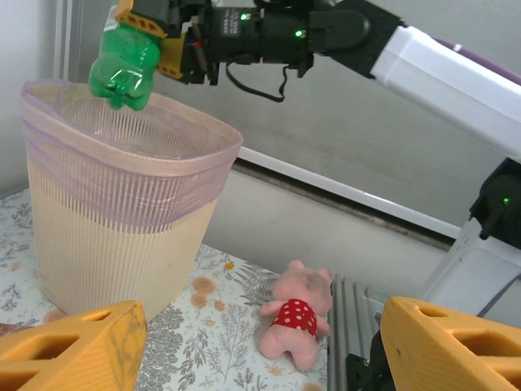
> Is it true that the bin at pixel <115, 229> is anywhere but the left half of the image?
No
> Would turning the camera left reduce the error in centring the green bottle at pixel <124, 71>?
Yes
